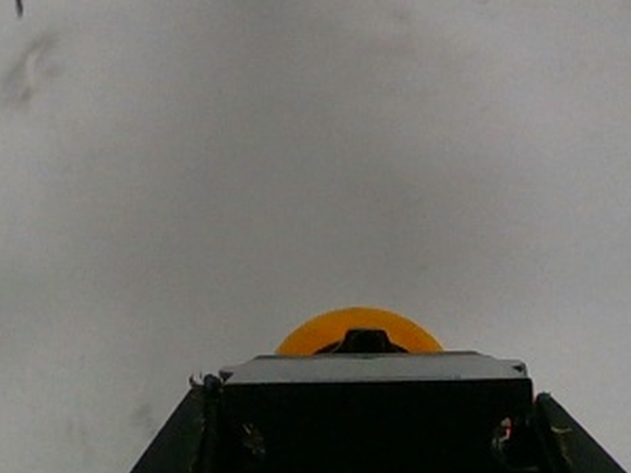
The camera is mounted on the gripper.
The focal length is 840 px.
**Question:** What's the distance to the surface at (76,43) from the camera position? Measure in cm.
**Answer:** about 29.1cm

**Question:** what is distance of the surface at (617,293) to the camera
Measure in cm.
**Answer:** about 27.1cm

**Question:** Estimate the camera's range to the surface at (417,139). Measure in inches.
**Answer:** about 11.2in

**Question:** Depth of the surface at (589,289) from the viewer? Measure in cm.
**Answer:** about 27.1cm

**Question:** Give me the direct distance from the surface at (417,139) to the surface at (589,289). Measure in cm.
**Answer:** about 7.4cm

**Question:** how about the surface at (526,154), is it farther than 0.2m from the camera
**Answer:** yes

